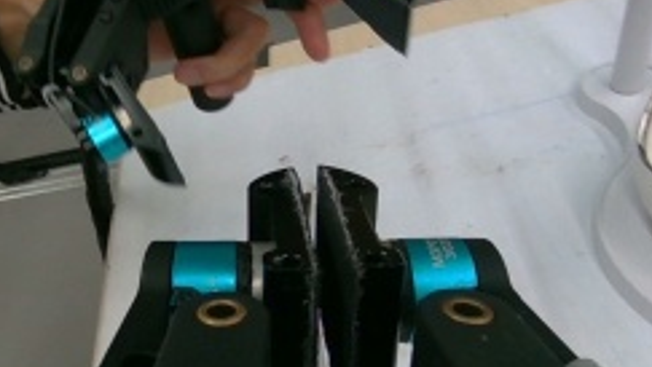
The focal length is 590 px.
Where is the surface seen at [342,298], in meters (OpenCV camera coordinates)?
(0.002, 0.017, 0.084)

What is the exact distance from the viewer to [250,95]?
557mm

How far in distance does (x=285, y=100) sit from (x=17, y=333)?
99.7cm

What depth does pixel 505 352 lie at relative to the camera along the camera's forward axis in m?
0.061

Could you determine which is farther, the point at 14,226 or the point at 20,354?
the point at 14,226

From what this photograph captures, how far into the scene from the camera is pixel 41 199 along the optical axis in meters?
1.518

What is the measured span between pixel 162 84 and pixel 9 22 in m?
0.334

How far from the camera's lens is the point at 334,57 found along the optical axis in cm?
57.6

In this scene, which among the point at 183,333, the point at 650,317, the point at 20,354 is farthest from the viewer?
the point at 20,354

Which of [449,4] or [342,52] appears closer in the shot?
[342,52]

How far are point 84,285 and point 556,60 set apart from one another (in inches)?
43.60

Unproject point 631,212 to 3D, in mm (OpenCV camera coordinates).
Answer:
(178, 18, 369)

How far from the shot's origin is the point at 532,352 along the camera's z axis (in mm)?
62

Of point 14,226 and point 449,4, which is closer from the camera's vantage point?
point 449,4

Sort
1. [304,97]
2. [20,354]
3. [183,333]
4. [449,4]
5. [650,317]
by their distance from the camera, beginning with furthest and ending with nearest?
[20,354] → [449,4] → [304,97] → [650,317] → [183,333]

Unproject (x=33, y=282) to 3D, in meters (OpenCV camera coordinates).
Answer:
(-0.694, 0.236, 1.298)

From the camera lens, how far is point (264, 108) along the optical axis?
0.537 metres

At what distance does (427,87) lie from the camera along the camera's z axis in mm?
516

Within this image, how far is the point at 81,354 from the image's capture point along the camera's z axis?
1129mm

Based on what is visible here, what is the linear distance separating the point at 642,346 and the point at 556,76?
0.797 feet

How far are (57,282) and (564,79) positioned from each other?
118.0 cm

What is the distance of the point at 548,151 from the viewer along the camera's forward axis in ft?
1.431

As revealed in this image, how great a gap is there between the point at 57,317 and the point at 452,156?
3.499 feet
